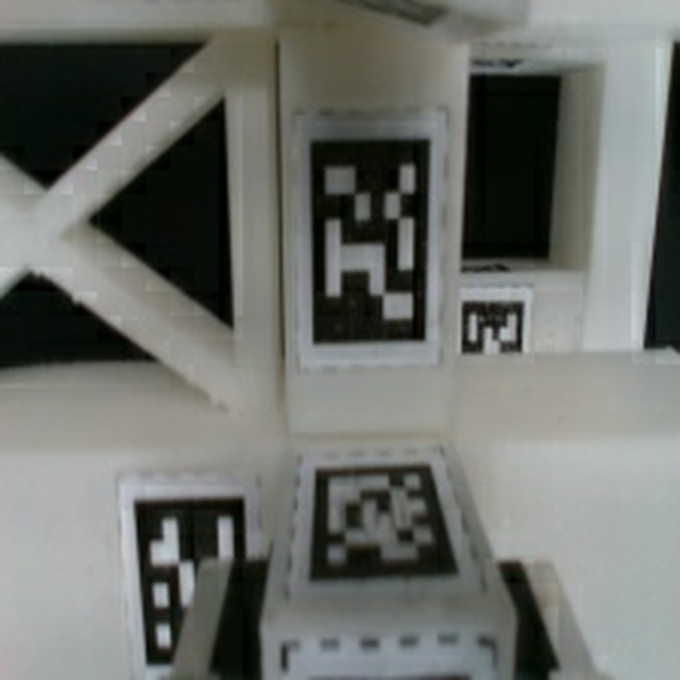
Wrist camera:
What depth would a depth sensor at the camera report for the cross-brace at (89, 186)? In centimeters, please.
8.9
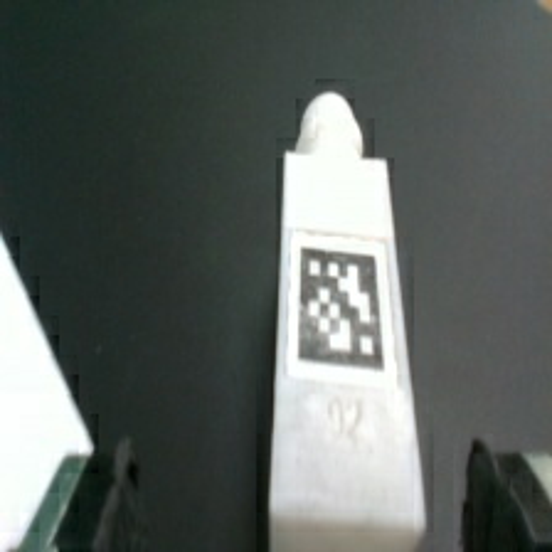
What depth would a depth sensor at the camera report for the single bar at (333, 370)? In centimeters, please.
8.9
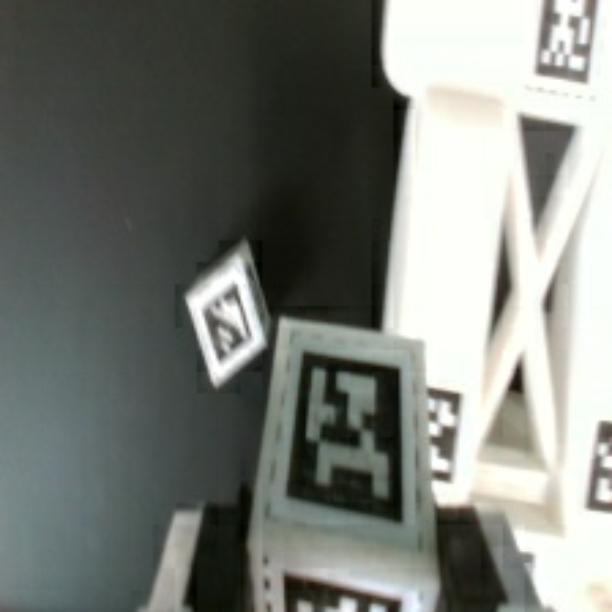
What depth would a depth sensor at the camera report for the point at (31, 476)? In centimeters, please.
26.5
